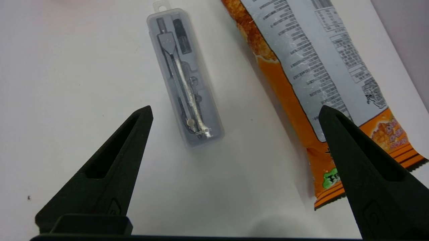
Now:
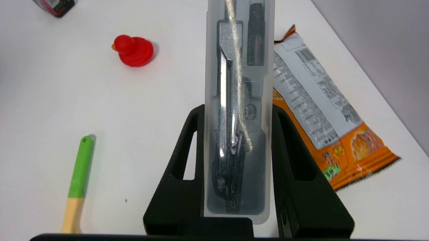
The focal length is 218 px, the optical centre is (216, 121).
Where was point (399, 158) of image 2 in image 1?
[426, 159]
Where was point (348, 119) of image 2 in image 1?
[369, 100]
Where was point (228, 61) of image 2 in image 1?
moved
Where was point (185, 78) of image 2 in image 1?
[136, 18]
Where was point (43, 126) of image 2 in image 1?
out of view
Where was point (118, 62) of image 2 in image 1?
out of view
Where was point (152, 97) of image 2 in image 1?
[83, 43]
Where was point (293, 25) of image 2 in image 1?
out of view
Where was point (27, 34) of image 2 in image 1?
out of view
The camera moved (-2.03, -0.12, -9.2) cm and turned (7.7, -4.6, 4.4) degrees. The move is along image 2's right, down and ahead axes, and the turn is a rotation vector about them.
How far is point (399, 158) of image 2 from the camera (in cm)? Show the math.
In image 1: (426, 159)
Lens distortion: small
Corrected for the turn = (426, 159) rotated by (-7.7, 4.6, -4.4) degrees = (474, 176)
Disparity in x = 474 - 399 = 75 px
Pixels from centre = 474 - 216 = 258 px
Depth = (focal length × move right - pixels from centre × move ahead) / disparity = (218 × (-2.03) - 258 × (-9.2)) / 75 = (-442.54 - (-2373.6)) / 75 = 1931.06 / 75 = 25.7 cm
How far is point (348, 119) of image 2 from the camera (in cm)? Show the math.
In image 1: (369, 100)
Lens distortion: small
Corrected for the turn = (369, 100) rotated by (-7.7, 4.6, -4.4) degrees = (394, 116)
Disparity in x = 394 - 348 = 46 px
Pixels from centre = 394 - 216 = 178 px
Depth = (focal length × move right - pixels from centre × move ahead) / disparity = (218 × (-2.03) - 178 × (-9.2)) / 46 = (-442.54 - (-1637.6)) / 46 = 1195.06 / 46 = 26.0 cm
